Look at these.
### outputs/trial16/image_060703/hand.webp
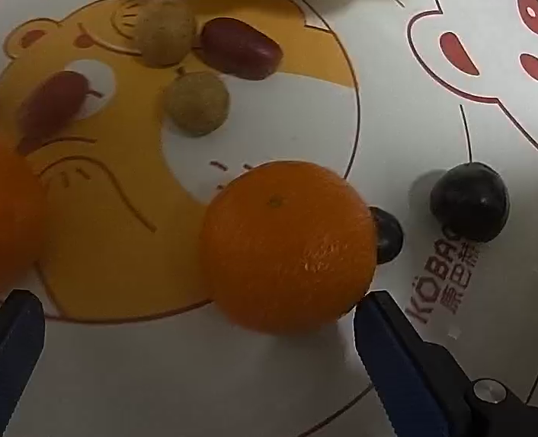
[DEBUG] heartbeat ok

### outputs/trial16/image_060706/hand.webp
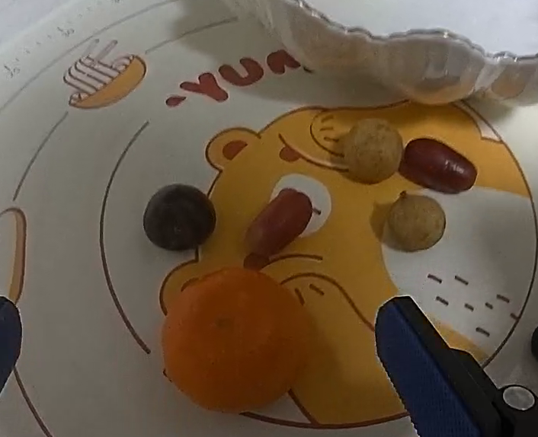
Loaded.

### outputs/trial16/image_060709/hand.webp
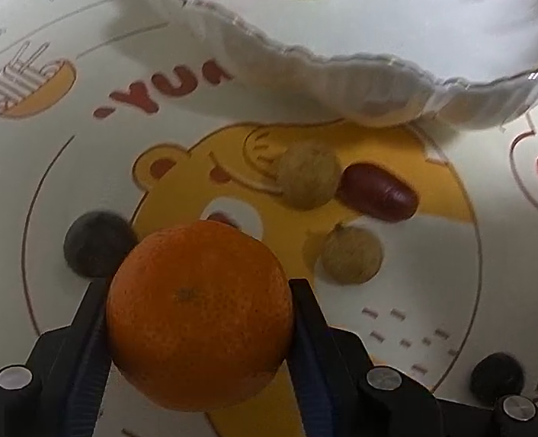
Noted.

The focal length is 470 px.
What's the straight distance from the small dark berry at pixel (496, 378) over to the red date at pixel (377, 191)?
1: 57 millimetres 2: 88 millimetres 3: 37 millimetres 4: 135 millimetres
2
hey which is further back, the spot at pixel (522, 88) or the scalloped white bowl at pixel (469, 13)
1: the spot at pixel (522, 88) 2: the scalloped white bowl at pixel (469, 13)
2
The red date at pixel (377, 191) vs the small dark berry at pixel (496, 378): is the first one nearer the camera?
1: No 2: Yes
1
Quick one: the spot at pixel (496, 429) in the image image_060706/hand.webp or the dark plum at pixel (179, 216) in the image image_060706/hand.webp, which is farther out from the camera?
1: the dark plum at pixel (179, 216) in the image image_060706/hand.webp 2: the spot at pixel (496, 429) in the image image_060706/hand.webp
1
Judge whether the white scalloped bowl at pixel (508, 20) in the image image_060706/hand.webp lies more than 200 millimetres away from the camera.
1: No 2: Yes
2
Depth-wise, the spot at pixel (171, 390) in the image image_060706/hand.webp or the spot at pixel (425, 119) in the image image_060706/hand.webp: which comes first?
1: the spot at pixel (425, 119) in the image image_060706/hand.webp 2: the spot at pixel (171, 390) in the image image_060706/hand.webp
2
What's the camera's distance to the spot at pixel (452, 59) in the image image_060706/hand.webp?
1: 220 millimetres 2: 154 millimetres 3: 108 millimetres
2
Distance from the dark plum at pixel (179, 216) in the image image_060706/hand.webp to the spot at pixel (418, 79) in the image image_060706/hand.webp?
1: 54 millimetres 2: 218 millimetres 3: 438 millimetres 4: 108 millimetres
4
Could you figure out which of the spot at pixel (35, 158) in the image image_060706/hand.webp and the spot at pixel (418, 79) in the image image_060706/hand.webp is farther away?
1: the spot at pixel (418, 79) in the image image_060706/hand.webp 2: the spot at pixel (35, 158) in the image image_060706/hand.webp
2
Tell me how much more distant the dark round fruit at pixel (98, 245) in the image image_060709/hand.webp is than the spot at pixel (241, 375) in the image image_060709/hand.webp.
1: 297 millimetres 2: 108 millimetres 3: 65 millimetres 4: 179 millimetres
3
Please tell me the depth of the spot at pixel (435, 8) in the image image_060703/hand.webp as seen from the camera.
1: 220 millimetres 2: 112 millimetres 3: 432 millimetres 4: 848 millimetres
1
